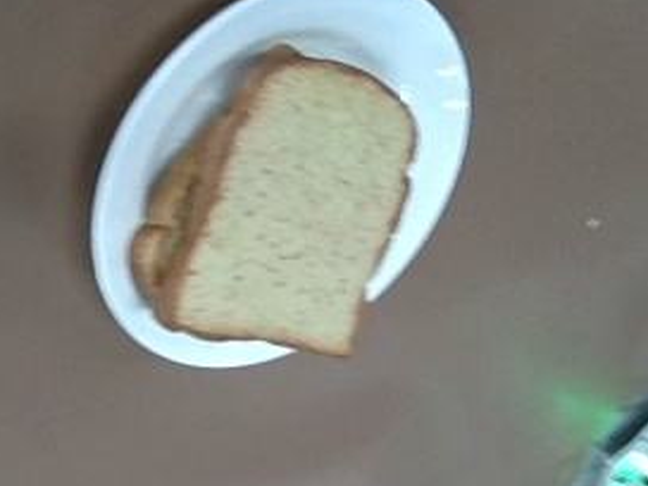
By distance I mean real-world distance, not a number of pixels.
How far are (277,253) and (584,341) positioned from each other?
1.491 feet

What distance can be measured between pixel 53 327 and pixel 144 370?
0.07 meters

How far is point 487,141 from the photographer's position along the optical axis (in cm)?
60.7

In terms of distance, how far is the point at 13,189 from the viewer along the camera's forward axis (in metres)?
0.42

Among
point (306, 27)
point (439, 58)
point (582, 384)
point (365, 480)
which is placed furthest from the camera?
point (582, 384)

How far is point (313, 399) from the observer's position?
2.103ft

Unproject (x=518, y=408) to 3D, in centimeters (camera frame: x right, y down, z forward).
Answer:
(16.5, 14.5, 82.3)

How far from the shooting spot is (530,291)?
0.73 meters

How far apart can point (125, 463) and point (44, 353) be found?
11.7 centimetres

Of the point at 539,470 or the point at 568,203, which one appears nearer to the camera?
the point at 568,203

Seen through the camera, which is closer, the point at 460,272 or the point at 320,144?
the point at 320,144

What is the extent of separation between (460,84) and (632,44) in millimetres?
183

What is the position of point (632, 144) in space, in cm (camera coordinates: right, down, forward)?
(21.6, -6.8, 70.7)

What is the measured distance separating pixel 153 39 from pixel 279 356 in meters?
0.24

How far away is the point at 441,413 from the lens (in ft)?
2.46

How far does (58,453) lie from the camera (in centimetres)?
52.0

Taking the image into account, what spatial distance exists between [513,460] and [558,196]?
0.987ft

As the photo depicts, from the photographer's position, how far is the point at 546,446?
2.952 feet

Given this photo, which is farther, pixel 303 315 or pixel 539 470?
pixel 539 470

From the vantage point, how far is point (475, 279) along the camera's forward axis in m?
0.68

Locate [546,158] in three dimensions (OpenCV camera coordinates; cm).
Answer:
(14.6, -5.4, 65.5)

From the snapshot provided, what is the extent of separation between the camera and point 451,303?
2.230ft

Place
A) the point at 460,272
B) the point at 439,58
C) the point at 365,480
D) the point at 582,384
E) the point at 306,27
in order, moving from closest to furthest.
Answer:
the point at 306,27 < the point at 439,58 < the point at 460,272 < the point at 365,480 < the point at 582,384
